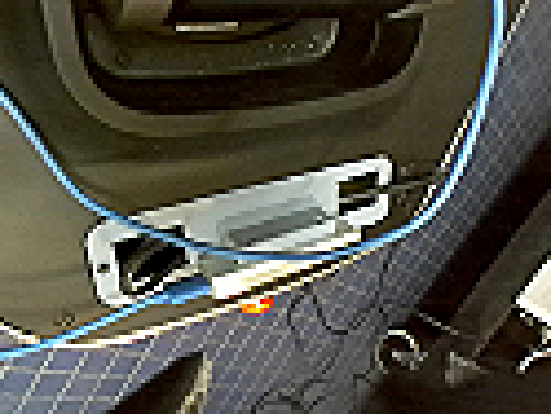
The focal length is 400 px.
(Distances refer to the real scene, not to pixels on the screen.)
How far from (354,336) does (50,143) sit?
0.940 meters

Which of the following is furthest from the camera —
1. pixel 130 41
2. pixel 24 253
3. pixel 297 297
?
pixel 297 297

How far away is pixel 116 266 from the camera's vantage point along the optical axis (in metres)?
0.215

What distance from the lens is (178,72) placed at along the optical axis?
0.241 metres

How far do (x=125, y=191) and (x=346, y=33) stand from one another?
0.617 ft

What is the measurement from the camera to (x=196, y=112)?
191 millimetres

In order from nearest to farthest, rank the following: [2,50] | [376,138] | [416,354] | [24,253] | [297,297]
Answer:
1. [2,50]
2. [24,253]
3. [376,138]
4. [297,297]
5. [416,354]

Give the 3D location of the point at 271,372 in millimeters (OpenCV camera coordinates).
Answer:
(-10, 371, 876)

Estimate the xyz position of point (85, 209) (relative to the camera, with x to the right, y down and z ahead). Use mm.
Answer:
(-98, 1, 199)

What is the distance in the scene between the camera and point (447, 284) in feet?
3.686

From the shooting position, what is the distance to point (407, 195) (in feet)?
1.057

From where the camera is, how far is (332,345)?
960mm

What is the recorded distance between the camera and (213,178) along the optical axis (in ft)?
0.753

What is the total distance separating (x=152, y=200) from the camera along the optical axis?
21.5 centimetres

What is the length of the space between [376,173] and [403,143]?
3.2 cm

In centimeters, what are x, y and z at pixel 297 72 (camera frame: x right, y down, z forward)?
(1.4, -9.0, 26.9)

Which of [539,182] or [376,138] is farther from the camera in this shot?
[539,182]

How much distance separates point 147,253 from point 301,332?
73.9 cm

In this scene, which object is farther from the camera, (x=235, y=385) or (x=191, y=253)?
(x=235, y=385)

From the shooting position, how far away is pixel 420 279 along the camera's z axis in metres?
1.050

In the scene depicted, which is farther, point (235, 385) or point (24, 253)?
point (235, 385)

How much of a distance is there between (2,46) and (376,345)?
1078 mm

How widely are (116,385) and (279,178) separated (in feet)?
1.950
